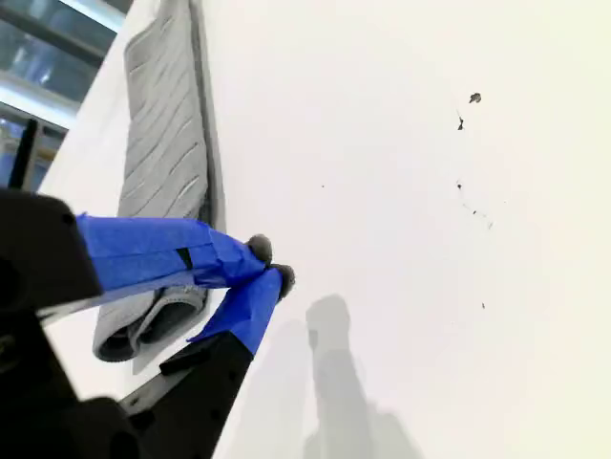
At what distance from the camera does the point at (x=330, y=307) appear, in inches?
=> 6.7 inches
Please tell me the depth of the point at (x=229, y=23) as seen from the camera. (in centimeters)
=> 34.3 centimeters
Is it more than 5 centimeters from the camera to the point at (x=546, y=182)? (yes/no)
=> Yes
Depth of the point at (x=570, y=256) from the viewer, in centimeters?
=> 11.4 centimeters
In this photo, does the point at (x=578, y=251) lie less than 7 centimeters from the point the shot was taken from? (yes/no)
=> No
